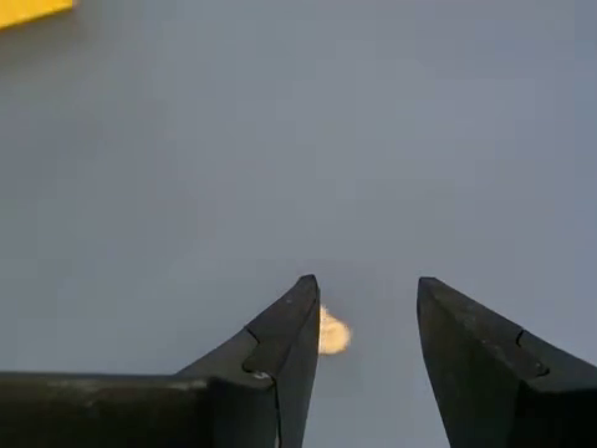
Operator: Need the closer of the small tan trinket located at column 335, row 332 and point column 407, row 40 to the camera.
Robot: the small tan trinket located at column 335, row 332
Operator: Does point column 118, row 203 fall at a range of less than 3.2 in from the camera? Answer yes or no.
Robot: no
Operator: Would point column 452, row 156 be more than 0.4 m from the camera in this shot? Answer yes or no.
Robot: no
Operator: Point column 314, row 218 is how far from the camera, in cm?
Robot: approx. 18.3 cm
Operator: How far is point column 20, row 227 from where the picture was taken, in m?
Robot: approx. 0.156 m
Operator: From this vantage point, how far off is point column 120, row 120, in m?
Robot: approx. 0.172 m
